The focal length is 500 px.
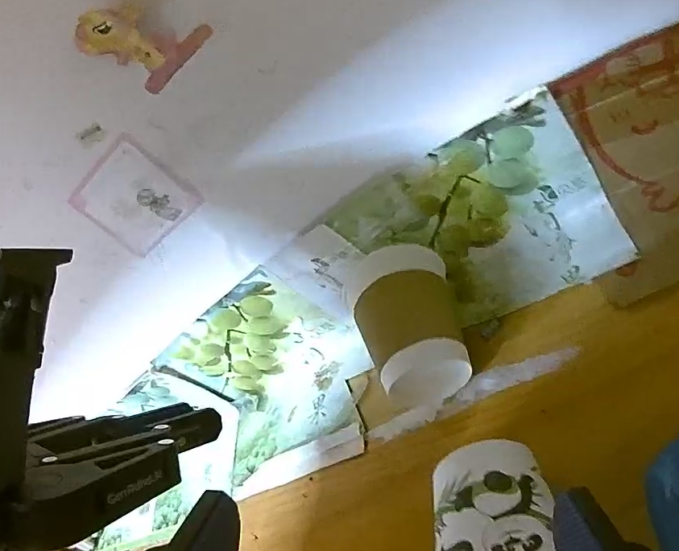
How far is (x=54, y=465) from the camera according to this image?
165 millimetres

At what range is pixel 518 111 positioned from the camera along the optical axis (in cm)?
25.3

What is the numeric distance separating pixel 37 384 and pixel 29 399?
36.9 centimetres

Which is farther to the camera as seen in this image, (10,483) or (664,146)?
(664,146)

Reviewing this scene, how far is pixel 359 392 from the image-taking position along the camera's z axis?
1.183ft

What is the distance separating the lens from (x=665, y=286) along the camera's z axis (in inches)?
9.23

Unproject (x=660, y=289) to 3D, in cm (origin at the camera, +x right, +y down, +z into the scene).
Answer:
(17.7, 0.1, 23.6)

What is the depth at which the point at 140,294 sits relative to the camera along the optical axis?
36.3 cm

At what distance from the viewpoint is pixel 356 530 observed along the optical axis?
28.9 centimetres

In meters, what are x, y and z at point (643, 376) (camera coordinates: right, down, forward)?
(0.156, 0.048, 0.219)

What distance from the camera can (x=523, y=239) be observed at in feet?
1.06

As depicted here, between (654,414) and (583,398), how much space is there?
0.04 m

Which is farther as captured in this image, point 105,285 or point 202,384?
point 202,384

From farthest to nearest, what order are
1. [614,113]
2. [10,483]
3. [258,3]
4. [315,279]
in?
[315,279] > [614,113] > [258,3] > [10,483]

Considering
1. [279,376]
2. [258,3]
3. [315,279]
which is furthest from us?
[279,376]

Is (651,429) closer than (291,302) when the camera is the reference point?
Yes

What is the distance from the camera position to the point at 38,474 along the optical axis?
0.15 m

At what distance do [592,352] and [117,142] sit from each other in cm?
30.4

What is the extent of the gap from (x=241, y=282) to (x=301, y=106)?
14.1 cm

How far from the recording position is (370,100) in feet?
0.86

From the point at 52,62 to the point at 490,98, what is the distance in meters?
0.25

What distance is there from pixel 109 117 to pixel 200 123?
57 mm

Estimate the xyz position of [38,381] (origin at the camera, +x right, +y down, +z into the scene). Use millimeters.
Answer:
(-317, 94, 441)
